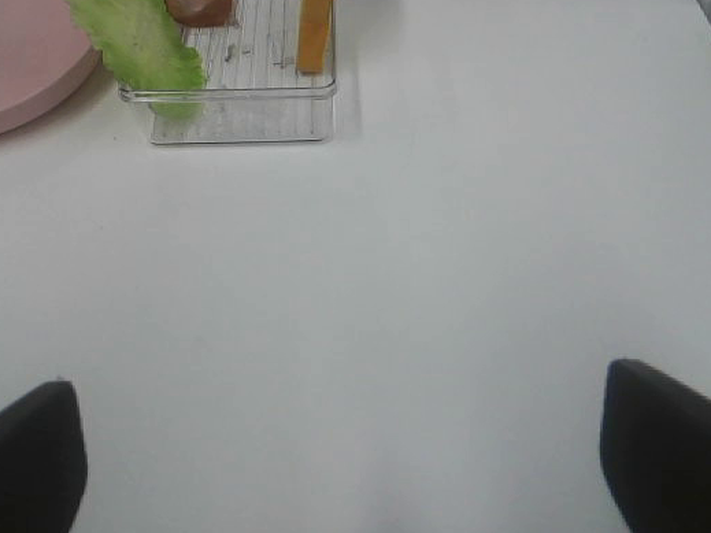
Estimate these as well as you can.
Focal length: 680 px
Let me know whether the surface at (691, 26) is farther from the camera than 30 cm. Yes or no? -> yes
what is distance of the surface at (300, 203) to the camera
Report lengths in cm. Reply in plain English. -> It's roughly 41.7 cm from the lens.
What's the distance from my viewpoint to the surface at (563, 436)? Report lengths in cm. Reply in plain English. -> I'd say 33.9 cm.
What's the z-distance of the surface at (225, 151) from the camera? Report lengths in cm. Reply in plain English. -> 44.1 cm.
